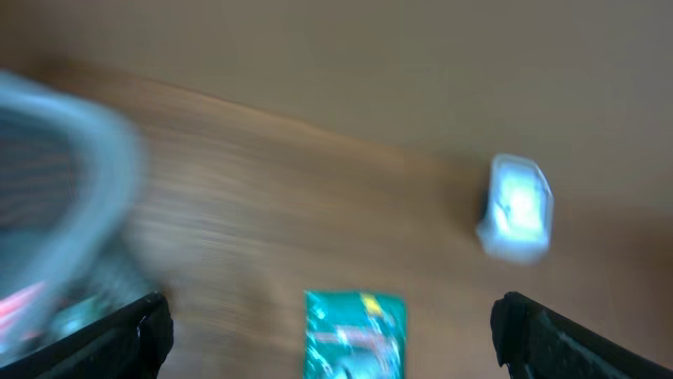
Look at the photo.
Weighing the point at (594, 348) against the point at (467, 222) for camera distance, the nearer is the point at (594, 348).
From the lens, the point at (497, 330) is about 10.0 cm away.
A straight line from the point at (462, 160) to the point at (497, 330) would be 58.1 cm long.
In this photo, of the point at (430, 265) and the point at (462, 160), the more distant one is the point at (462, 160).
